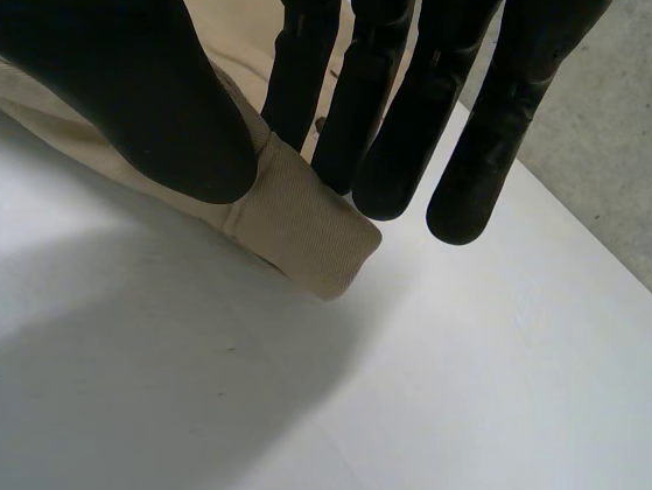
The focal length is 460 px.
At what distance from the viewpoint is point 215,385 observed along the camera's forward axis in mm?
137

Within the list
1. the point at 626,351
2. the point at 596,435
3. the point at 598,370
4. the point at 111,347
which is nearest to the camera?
the point at 111,347

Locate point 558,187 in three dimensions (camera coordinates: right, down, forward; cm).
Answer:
(29.5, -7.4, 58.6)

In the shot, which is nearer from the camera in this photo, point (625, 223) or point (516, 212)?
point (516, 212)

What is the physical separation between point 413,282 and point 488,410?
67 millimetres

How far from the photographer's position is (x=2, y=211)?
131 mm

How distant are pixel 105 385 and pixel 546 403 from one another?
8.52 inches

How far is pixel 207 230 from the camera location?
0.170 meters

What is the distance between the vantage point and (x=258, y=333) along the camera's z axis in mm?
158

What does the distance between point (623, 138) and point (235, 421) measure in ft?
1.894

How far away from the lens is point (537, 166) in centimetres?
59.3

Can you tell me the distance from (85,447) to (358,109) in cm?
11.4

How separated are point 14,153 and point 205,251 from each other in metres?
0.069

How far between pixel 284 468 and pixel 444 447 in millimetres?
73

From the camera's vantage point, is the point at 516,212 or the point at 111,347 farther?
the point at 516,212

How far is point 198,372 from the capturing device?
5.36 inches

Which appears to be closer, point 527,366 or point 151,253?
point 151,253

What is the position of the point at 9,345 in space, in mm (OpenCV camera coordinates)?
(-77, 25, 111)

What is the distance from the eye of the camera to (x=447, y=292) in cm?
24.9

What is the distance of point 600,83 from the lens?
53.4cm

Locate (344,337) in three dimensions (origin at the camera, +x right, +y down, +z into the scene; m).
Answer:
(0.007, 0.036, 0.182)

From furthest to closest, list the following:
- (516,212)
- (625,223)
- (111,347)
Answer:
(625,223) → (516,212) → (111,347)

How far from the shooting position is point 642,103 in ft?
1.703
